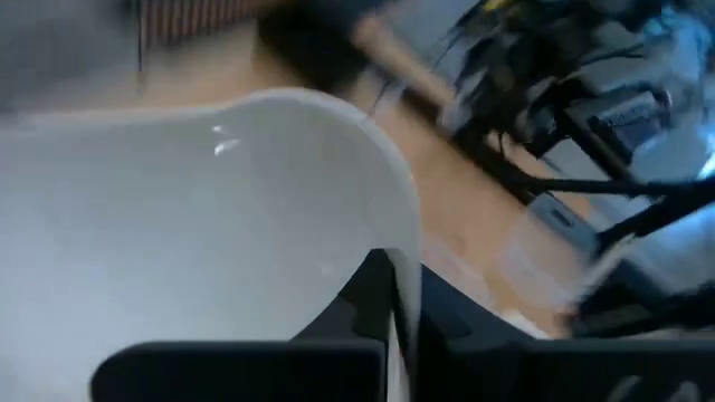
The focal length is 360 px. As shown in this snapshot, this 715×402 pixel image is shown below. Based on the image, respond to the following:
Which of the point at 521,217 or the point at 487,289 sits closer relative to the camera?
the point at 487,289

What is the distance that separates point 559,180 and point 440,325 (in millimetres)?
933

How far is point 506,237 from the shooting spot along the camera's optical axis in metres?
0.73

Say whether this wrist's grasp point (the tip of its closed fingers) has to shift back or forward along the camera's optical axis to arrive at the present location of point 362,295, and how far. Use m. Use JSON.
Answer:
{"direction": "back", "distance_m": 0.035}

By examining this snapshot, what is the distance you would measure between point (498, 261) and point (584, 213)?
1.116ft

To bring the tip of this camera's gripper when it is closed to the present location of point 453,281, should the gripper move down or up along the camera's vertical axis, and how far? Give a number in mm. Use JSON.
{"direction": "down", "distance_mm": 114}

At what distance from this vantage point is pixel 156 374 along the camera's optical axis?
0.118ft

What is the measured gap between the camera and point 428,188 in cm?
72.1

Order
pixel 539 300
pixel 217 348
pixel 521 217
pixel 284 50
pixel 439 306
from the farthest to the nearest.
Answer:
pixel 521 217
pixel 539 300
pixel 284 50
pixel 439 306
pixel 217 348

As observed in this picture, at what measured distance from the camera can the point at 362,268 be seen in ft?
0.29

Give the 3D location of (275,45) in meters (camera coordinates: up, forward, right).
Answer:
(0.246, 0.556, -0.131)

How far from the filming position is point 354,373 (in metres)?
0.04

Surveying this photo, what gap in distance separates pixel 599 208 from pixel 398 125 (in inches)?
21.86

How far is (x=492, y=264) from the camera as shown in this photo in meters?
0.68

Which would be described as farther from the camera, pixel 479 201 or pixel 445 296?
pixel 479 201

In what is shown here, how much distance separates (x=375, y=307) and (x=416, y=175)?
671mm

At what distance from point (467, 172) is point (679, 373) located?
786mm

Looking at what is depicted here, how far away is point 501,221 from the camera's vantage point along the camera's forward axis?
2.444 ft

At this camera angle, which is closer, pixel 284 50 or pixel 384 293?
pixel 384 293

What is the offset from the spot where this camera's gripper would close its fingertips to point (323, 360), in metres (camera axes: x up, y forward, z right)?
(0.004, -0.075, -0.014)

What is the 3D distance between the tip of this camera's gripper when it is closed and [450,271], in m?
0.55

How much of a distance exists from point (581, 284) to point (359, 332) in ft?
2.70

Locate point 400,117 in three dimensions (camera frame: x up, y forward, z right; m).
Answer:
(0.193, 0.803, 0.089)

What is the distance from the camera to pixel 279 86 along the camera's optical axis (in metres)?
0.52

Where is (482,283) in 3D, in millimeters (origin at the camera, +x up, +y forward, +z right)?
(-140, 643, 217)

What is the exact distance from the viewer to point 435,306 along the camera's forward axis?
0.227 feet

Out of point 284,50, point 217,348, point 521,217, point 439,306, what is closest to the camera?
point 217,348
